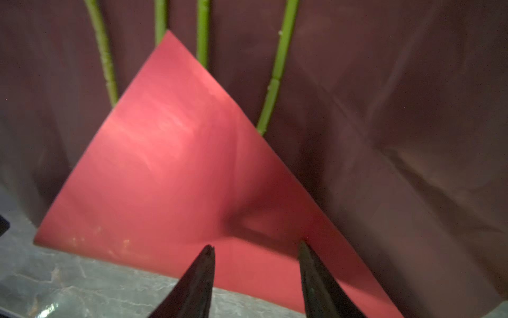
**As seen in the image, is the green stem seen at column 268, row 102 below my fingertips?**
No.

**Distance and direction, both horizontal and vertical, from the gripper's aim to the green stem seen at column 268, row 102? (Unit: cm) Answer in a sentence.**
Pointing the fingers straight at the green stem seen at column 268, row 102 calls for a shift of 0.9 cm right and 6.5 cm up.

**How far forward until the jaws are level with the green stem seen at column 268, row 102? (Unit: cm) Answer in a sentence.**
Moving straight along its axis, the tool tip reaches the level of the green stem seen at column 268, row 102 after 4.6 cm.

